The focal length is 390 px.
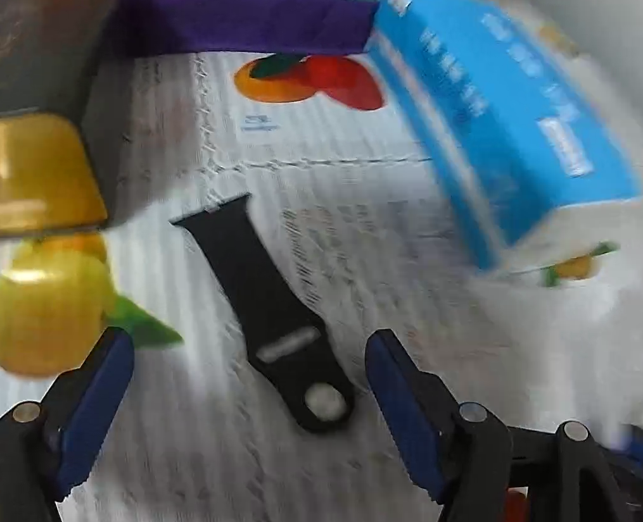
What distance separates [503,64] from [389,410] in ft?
0.482

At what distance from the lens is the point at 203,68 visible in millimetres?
183

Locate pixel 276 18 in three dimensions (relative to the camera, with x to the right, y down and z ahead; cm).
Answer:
(-2.0, -13.4, 18.4)

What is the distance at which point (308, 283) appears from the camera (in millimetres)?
139

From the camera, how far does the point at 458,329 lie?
14.3cm

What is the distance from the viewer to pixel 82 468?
0.062m

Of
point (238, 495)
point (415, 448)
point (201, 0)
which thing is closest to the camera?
point (415, 448)

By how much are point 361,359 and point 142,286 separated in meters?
0.079

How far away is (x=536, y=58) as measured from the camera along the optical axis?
156 millimetres

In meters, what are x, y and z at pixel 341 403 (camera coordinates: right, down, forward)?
(0.008, 0.046, 0.121)

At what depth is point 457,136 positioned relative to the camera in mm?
157

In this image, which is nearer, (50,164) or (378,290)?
(50,164)

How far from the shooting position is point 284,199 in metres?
0.154

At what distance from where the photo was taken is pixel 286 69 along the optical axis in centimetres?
19.6

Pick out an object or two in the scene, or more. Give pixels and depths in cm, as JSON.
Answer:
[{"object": "black watch strap", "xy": [266, 307], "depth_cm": 13.1}, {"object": "dark tin", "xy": [16, 109], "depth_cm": 7.3}, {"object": "purple tray", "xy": [244, 21], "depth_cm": 18.1}]

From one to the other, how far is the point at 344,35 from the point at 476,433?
0.214 m

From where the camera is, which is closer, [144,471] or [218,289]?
[144,471]

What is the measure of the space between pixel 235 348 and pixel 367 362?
4.2cm
